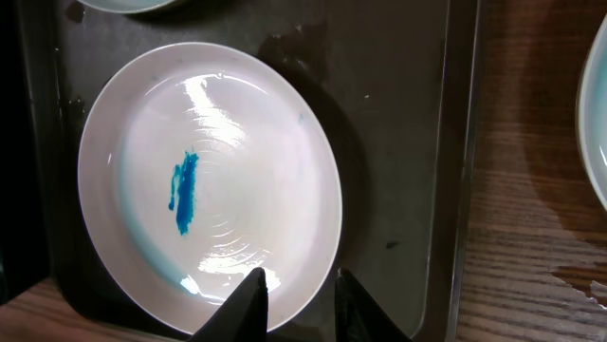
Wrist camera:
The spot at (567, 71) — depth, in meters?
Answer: Its depth is about 0.145 meters.
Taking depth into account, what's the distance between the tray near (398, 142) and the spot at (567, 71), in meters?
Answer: About 0.083 meters apart.
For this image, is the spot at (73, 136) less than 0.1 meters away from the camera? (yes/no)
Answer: No.
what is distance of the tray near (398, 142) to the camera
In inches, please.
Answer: Approximately 6.7 inches.
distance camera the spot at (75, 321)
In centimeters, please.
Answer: 27.0 centimeters, roughly.
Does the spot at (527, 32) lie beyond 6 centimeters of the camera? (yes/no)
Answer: Yes.
